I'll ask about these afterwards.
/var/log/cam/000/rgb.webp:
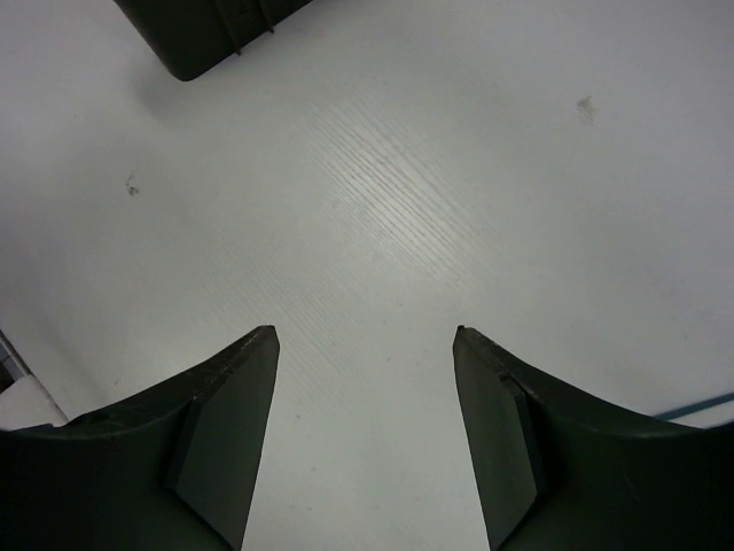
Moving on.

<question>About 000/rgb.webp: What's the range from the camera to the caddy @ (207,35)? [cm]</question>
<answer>33.1</answer>
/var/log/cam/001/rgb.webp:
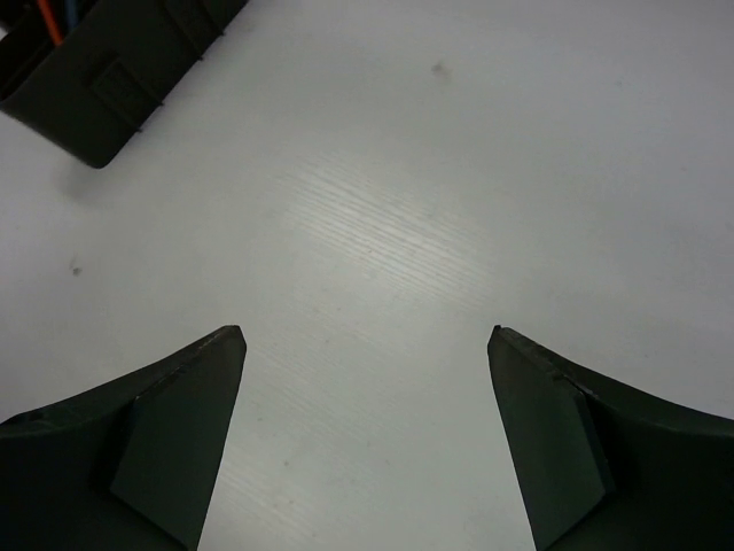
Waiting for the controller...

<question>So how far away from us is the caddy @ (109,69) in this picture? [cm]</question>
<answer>35.9</answer>
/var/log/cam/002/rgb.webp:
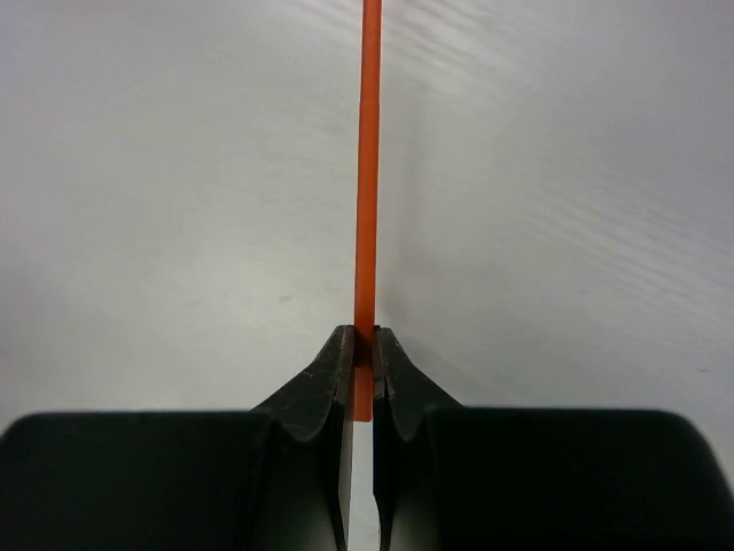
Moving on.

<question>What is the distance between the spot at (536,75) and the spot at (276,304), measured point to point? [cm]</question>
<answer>12.7</answer>
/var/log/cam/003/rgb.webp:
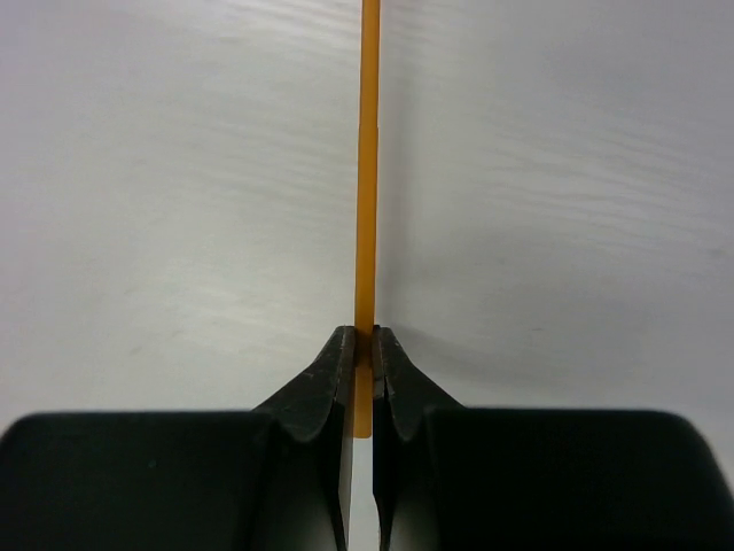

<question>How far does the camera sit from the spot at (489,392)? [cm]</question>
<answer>17.0</answer>
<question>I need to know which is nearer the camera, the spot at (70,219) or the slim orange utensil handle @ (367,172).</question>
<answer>slim orange utensil handle @ (367,172)</answer>
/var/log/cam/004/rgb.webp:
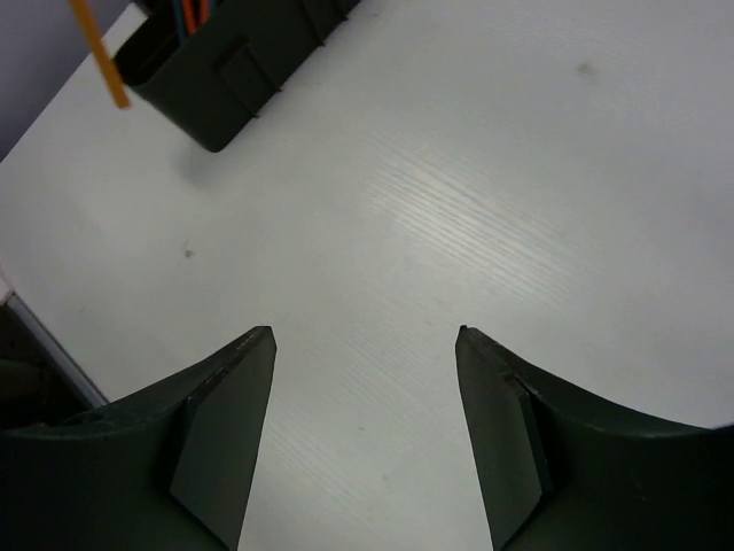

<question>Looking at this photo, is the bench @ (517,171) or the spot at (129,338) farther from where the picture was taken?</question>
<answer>spot at (129,338)</answer>
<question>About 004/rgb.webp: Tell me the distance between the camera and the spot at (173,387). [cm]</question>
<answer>9.2</answer>
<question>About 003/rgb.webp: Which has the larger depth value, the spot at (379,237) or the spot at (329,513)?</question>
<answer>spot at (379,237)</answer>
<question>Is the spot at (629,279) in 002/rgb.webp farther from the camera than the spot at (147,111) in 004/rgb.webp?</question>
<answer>no</answer>
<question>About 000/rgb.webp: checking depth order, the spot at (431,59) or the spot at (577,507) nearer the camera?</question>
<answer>spot at (577,507)</answer>
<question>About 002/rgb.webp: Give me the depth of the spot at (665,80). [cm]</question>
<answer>14.4</answer>
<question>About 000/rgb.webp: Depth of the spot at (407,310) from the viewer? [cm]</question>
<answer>32.0</answer>
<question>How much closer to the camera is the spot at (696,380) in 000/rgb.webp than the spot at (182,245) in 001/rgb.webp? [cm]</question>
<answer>7.1</answer>
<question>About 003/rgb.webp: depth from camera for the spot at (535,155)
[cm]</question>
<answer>14.8</answer>
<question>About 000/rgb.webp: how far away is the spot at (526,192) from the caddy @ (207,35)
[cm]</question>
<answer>26.4</answer>
